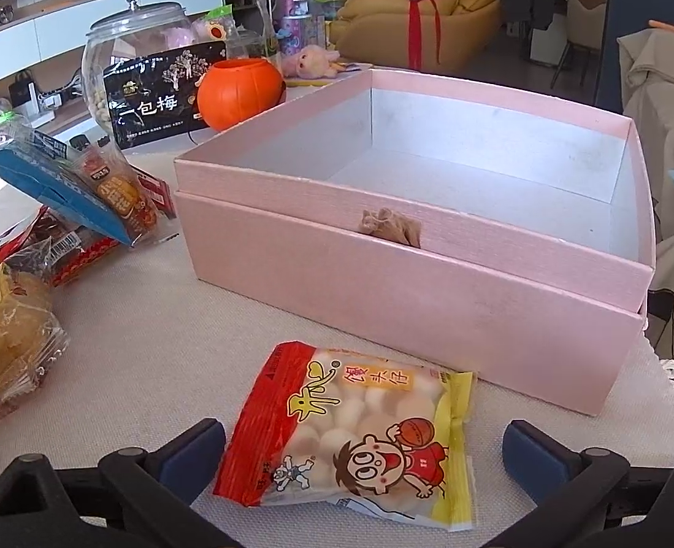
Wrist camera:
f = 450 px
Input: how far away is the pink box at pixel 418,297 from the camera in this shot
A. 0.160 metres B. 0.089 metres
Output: A
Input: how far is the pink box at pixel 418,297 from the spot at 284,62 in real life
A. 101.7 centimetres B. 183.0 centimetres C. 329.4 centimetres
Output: A
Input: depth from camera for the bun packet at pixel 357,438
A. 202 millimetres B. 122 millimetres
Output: B
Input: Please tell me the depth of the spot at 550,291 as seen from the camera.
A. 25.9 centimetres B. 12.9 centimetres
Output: B
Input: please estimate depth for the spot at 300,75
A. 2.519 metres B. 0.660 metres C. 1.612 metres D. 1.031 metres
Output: D
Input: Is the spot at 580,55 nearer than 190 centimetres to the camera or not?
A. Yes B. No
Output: B
